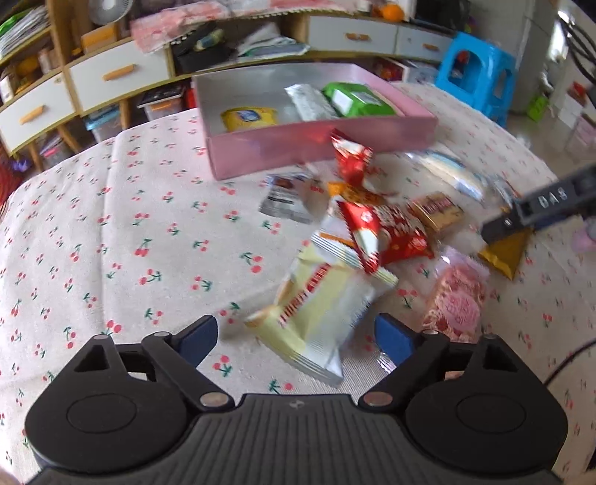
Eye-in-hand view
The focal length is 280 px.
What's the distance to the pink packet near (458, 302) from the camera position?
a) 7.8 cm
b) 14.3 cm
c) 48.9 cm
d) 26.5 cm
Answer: b
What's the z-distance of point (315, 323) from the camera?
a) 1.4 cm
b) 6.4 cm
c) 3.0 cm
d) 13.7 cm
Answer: d
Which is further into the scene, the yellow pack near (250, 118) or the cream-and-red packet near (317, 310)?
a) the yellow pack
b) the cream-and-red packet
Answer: a
